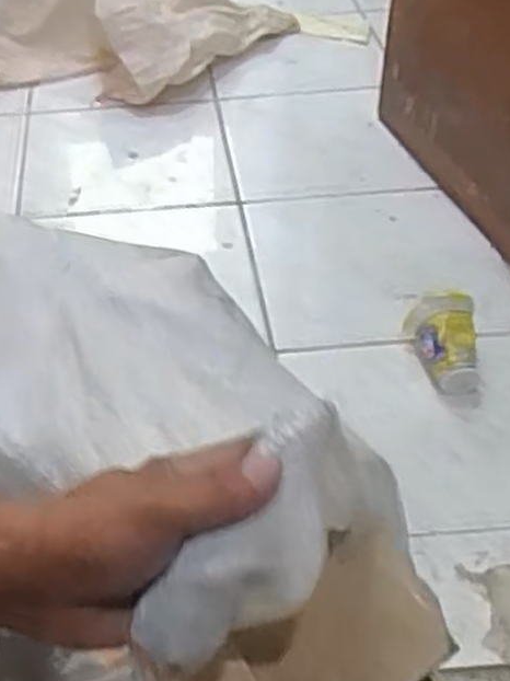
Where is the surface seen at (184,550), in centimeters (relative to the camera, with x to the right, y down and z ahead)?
(-3.1, 9.2, 38.2)

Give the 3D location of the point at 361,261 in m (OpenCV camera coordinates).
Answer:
(0.131, -0.099, 1.118)

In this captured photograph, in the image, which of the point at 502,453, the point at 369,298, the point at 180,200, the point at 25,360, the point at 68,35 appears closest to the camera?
the point at 25,360

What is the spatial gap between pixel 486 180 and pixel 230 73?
0.503m

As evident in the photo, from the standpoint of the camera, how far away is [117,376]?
0.600 metres

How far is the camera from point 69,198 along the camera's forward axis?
3.872 ft

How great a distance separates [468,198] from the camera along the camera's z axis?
3.765 feet

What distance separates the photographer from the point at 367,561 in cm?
52.7

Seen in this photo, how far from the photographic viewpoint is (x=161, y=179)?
121.4 cm

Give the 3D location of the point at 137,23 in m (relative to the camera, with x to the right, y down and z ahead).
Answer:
(-0.182, -0.488, 1.345)

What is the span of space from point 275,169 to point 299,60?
35.5cm

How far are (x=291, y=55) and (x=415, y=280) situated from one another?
599 millimetres

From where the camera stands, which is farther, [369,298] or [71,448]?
[369,298]

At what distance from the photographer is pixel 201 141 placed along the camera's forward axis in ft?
4.076

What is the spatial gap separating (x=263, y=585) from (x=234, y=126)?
3.248 feet

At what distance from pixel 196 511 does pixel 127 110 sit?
1061mm

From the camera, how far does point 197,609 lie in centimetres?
38.0

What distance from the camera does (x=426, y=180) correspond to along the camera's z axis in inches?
48.00

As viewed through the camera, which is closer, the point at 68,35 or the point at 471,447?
the point at 471,447

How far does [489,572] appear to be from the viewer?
77.0 centimetres

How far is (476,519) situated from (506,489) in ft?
0.155

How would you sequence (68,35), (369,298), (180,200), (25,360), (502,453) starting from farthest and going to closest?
(68,35)
(180,200)
(369,298)
(502,453)
(25,360)

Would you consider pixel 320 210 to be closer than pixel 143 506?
No
